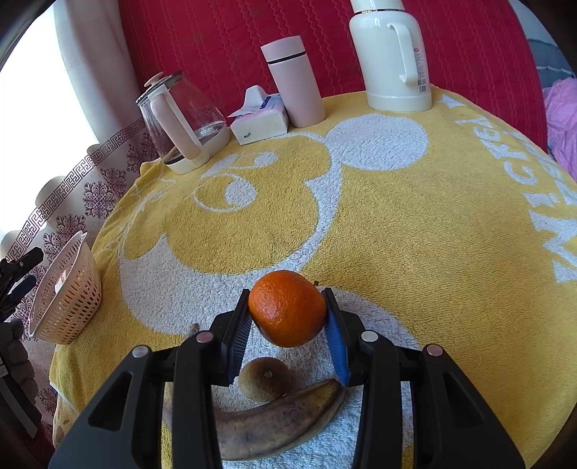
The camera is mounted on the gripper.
Tell me how far into the scene the point at column 173, row 119 sits, measured from the camera. Measure in cm. No need to be exact.
Answer: 27 centimeters
what is distance between the point at column 238, row 51 and the point at column 253, row 165
Measure in cm. No need to be exact.
Answer: 62 centimeters
Is the point at column 185, row 105 less than 50 centimeters away from where the picture was taken?
Answer: Yes
How far away from the viewer does the point at column 392, row 241 sit (cm)? No need to be exact.
Answer: 14 centimeters
Which is nearer to us in this shot, the point at column 228, row 206 or the point at column 238, row 51?
Answer: The point at column 228, row 206
The point at column 410, row 310 closer than 20 centimeters to the lens?
Answer: Yes
